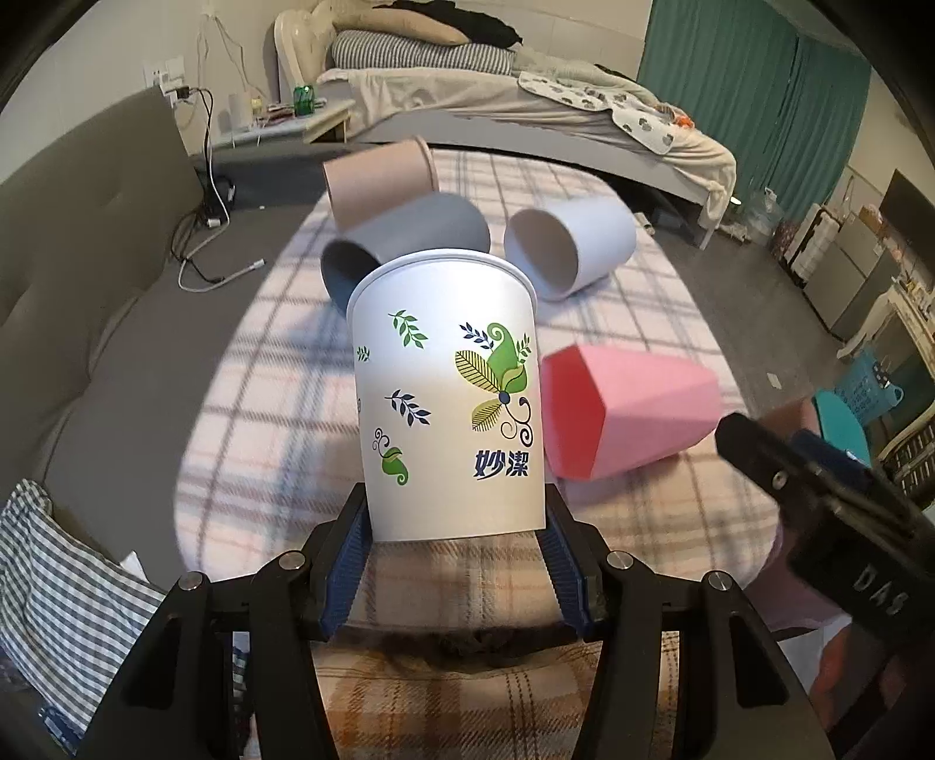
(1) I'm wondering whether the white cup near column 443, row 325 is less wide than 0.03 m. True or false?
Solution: False
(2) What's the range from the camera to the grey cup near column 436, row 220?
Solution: Approximately 20.4 cm
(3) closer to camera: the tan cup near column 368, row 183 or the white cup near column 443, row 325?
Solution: The white cup
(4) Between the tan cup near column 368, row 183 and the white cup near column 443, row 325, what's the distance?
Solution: Approximately 22.6 cm
